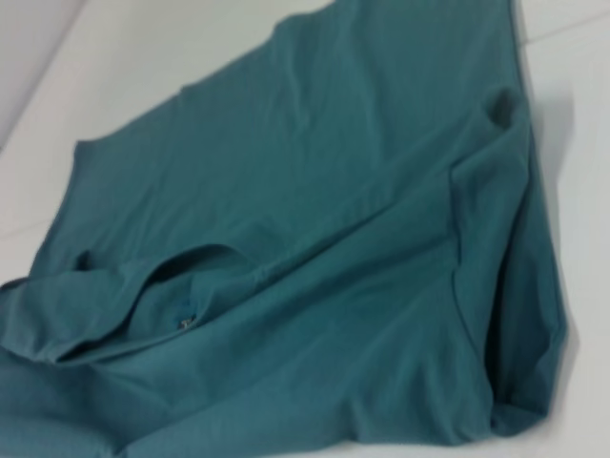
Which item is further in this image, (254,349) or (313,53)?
(313,53)

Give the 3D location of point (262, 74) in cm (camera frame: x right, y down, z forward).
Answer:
(-4.4, -14.4, 53.6)

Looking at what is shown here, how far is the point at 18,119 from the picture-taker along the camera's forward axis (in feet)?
3.132

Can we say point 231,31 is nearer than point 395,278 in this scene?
No

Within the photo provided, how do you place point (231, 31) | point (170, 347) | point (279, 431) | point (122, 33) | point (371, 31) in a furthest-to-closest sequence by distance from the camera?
point (122, 33) > point (231, 31) > point (371, 31) > point (170, 347) > point (279, 431)

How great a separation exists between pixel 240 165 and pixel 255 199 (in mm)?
52

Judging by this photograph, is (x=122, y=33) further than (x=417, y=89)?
Yes

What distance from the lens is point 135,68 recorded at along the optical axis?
75.3cm

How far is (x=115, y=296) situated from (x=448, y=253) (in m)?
0.292

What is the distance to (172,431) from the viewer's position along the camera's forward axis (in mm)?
357

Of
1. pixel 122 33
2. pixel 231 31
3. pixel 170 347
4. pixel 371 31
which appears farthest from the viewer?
pixel 122 33

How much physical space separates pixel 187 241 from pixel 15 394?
0.189m

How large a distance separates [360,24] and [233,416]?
32.4 cm

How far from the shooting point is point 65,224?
626mm

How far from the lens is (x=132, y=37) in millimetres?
825

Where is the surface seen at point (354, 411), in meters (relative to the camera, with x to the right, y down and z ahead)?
(0.021, 0.089, 0.285)

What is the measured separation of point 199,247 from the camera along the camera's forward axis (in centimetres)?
43.9

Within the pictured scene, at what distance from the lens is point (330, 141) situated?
0.420m

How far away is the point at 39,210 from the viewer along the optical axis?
69.4 centimetres

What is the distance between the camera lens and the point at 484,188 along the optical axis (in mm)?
312

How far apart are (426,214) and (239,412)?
15.4cm

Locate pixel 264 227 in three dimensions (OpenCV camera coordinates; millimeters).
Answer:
(-33, -2, 412)

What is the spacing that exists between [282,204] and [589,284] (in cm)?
21.8
